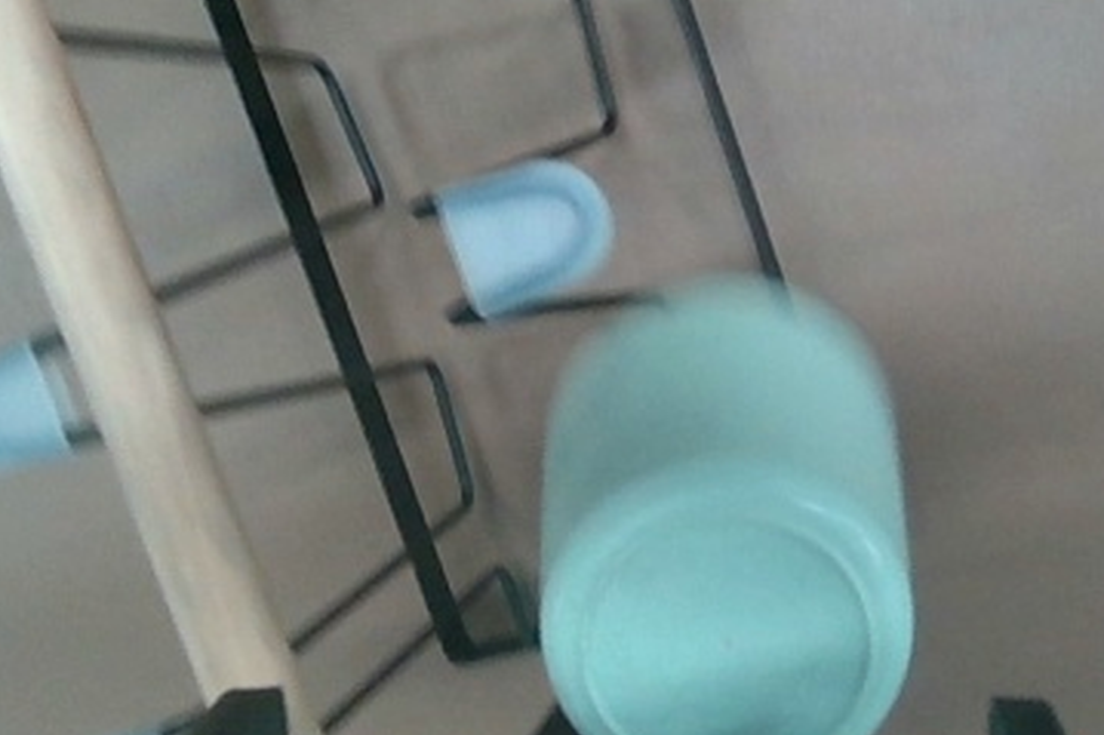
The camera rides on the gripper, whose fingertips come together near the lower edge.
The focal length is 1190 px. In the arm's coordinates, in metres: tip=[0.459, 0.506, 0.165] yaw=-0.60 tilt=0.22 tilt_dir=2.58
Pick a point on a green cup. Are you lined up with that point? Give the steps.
Green cup: pixel (724, 552)
Spot straight below the gripper: (696, 641)
Error right in the image ≈ 0.004 m
Error up in the image ≈ 0.015 m
Image right, in the arm's axes = (cos(yaw), sin(yaw)) = (cos(-0.60), sin(-0.60)) = (0.825, -0.565)
Image up, in the arm's axes = (-sin(yaw), cos(yaw)) = (0.565, 0.825)
Move = error right × image right + error up × image up = 0.004 × (0.825, -0.565) + 0.015 × (0.565, 0.825) = (0.012, 0.010) m
Goal = tip + move = (0.459, 0.506) + (0.012, 0.010) = (0.471, 0.516) m
Distance to move = √(0.012² + 0.010²) = 0.016 m
Lined up (within 0.02 m)? 0.016 < 0.02, so yes
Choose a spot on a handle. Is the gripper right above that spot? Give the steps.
Handle: pixel (93, 275)
Spot straight below the gripper: (696, 641)
Error right in the image ≈ -0.079 m
Error up in the image ≈ 0.062 m
Image right, in the arm's axes = (cos(yaw), sin(yaw)) = (cos(-0.60), sin(-0.60)) = (0.825, -0.565)
Image up, in the arm's axes = (-sin(yaw), cos(yaw)) = (0.565, 0.825)
Move = error right × image right + error up × image up = -0.079 × (0.825, -0.565) + 0.062 × (0.565, 0.825) = (-0.030, 0.096) m
Goal = tip + move = (0.459, 0.506) + (-0.030, 0.096) = (0.429, 0.602) m
Distance to move = √((-0.030)² + 0.096²) = 0.101 m
Lined up (within 0.02 m)? 0.101 ≥ 0.02, so no
